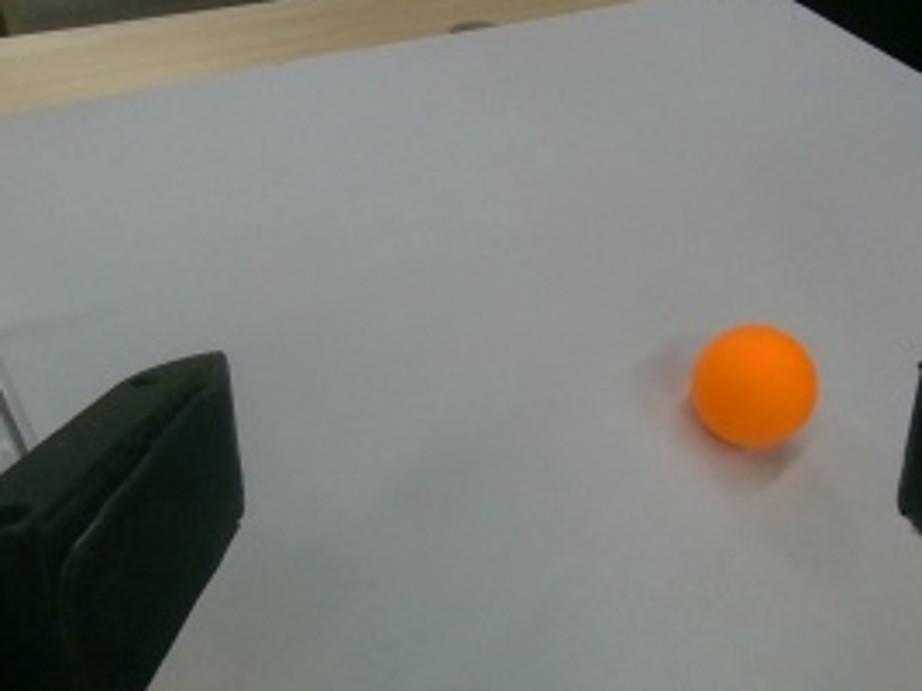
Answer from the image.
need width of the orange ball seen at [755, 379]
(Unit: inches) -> It's about 1.5 inches across.
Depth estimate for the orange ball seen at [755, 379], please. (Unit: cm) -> It's roughly 23.2 centimetres from the lens.
